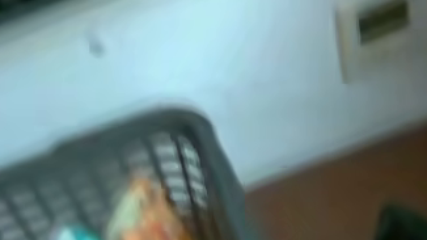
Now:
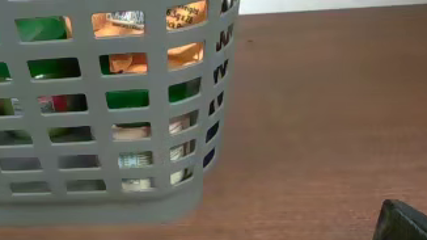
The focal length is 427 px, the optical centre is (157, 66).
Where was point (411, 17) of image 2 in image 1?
[372, 155]
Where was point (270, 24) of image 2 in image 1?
[261, 192]
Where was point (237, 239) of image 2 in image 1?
out of view
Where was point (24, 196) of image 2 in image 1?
out of view
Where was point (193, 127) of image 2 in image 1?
out of view
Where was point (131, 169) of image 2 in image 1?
out of view
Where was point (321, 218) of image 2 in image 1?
out of view
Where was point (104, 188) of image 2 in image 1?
out of view
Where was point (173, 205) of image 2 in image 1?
out of view
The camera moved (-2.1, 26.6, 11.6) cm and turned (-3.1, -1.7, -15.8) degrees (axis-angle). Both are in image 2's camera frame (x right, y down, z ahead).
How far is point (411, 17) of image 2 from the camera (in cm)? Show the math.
Same point in image 1: (372, 155)
Lens distortion: small
Corrected for the turn = (372, 155) rotated by (3.1, 1.7, 15.8) degrees = (355, 189)
Parallax in y = 189 - 17 = 172 px
Pixels from centre = 189 - 66 = 123 px
Depth = (focal length × move down - pixels from centre × move ahead) / parallax = (427 × 26.6 - 123 × 11.6) / 172 = (11358.2 - 1426.8) / 172 = 9931.4 / 172 = 57.7 cm
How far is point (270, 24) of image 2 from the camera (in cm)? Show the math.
Same point in image 1: (261, 192)
Lens distortion: small
Corrected for the turn = (261, 192) rotated by (3.1, 1.7, 15.8) degrees = (238, 193)
Parallax in y = 193 - 24 = 169 px
Pixels from centre = 193 - 66 = 127 px
Depth = (focal length × move down - pixels from centre × move ahead) / parallax = (427 × 26.6 - 127 × 11.6) / 169 = (11358.2 - 1473.2) / 169 = 9885 / 169 = 58.5 cm
